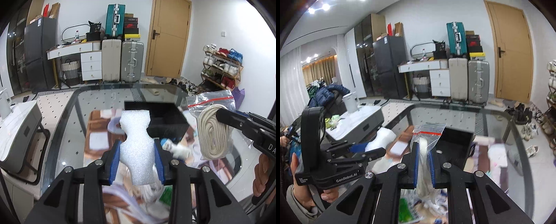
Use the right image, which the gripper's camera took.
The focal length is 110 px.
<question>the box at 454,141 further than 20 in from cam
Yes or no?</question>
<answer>No.</answer>
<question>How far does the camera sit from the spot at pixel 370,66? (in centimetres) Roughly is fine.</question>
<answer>Around 216 cm.</answer>
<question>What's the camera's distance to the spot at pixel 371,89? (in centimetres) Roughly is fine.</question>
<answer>Around 257 cm.</answer>
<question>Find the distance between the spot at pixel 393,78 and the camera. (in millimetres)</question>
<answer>Around 2004 mm.</answer>
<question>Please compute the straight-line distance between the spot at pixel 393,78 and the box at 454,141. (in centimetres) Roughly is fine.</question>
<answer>Around 204 cm.</answer>
